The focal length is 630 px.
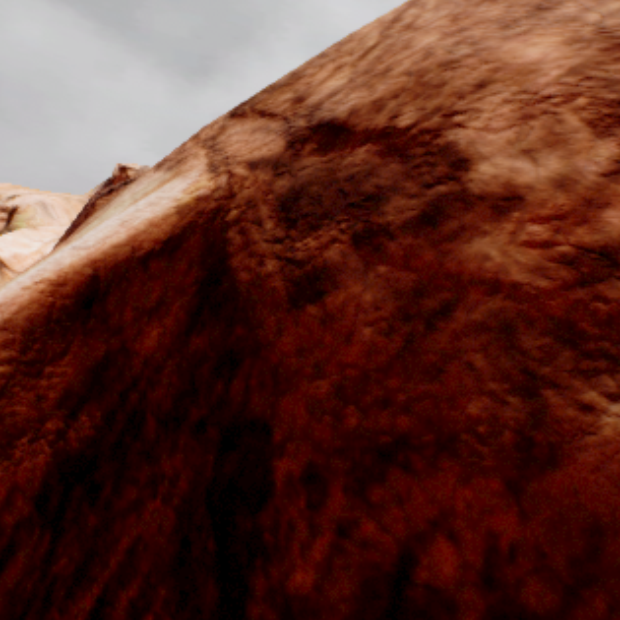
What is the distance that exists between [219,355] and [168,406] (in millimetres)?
348

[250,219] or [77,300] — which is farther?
[77,300]

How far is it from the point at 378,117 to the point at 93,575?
2309mm

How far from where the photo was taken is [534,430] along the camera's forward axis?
1.99 m

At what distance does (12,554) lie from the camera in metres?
3.02

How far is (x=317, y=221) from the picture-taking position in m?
2.55

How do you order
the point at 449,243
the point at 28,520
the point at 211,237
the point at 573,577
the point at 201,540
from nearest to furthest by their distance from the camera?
the point at 573,577 < the point at 449,243 < the point at 201,540 < the point at 211,237 < the point at 28,520

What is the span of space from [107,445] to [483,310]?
1758 mm

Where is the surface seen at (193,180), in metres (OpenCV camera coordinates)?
(-0.58, -0.65, 3.03)

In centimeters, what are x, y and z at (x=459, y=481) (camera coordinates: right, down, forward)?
(41, 48, 205)

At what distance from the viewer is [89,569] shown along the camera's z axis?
279 cm

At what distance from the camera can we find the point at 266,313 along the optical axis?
2.50 meters

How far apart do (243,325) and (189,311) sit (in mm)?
328

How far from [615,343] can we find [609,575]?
59cm

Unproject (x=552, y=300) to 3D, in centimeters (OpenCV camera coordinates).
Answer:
(68, -5, 203)

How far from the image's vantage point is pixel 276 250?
2587 mm

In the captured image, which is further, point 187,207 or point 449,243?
point 187,207

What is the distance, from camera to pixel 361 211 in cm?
244

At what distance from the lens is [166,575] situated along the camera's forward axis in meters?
2.63

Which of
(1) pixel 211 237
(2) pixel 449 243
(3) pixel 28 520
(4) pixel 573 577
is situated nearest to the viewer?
(4) pixel 573 577

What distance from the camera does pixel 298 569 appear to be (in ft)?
7.53

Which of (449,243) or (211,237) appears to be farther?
(211,237)

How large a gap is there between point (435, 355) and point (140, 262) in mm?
1473
